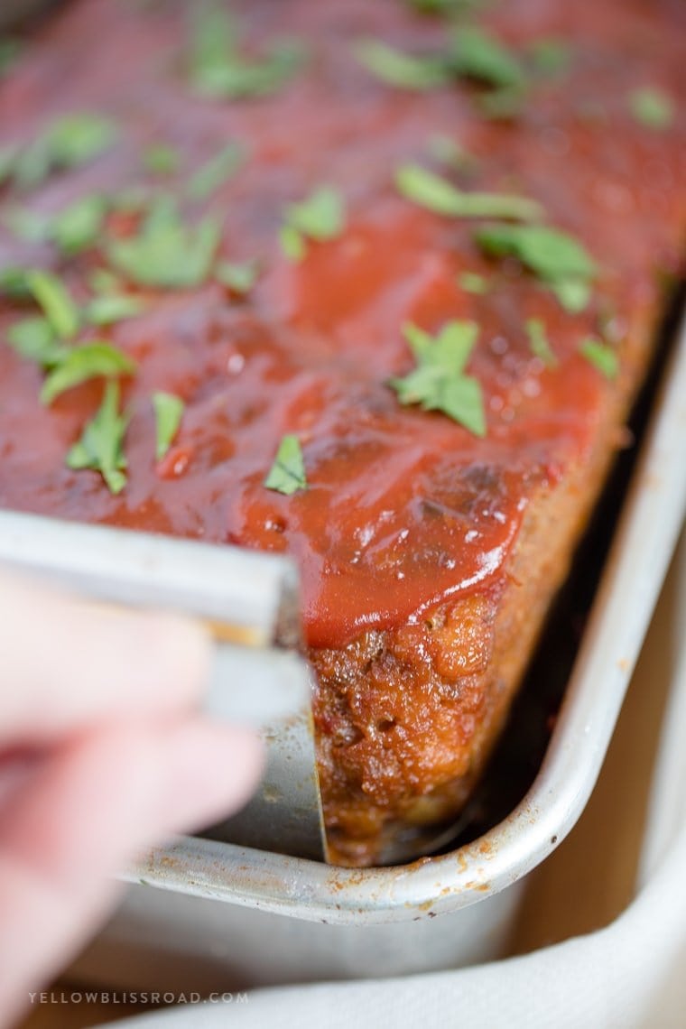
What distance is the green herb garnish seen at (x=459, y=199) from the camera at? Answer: approx. 0.217 meters
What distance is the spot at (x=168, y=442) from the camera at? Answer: approx. 0.187 meters
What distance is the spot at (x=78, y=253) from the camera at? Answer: approx. 0.217 meters
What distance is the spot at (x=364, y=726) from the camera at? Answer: approx. 0.174 meters
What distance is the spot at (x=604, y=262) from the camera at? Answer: approx. 0.216 meters
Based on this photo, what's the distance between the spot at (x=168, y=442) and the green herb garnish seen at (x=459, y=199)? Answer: approx. 0.057 meters
